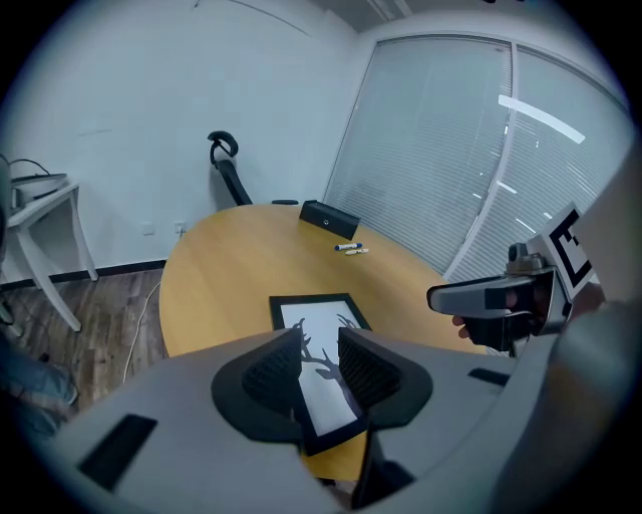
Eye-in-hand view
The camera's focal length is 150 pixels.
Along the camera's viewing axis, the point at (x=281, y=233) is 497 mm out.
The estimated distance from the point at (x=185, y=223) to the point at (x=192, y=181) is 364 mm.
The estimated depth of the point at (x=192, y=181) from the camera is 881 mm.
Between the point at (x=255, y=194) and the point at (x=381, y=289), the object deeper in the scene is the point at (x=255, y=194).
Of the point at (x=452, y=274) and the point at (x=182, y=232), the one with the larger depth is the point at (x=182, y=232).
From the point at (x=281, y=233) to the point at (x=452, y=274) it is 983 mm.
